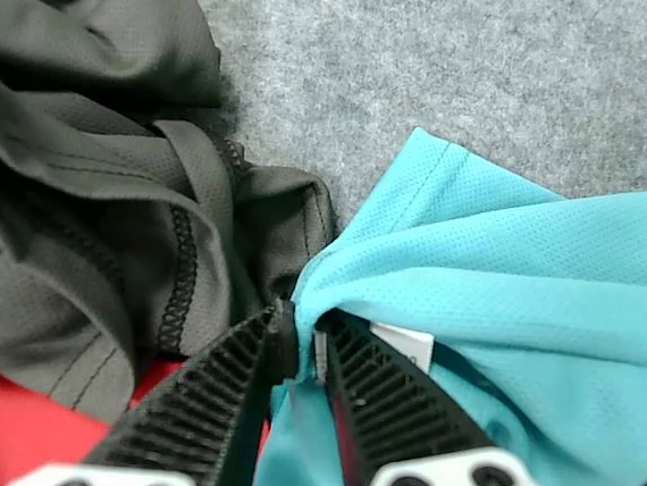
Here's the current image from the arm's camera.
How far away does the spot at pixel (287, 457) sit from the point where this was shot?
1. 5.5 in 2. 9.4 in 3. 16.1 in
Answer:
1. 5.5 in
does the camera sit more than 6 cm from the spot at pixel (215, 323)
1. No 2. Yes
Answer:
2. Yes
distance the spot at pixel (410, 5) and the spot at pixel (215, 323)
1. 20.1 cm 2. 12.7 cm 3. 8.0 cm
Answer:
2. 12.7 cm
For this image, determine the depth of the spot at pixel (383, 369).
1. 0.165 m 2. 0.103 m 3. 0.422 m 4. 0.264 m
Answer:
2. 0.103 m
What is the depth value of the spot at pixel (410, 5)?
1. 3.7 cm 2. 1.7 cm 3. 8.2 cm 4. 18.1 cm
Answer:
4. 18.1 cm
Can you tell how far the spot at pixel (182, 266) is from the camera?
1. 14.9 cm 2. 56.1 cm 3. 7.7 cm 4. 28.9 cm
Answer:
1. 14.9 cm
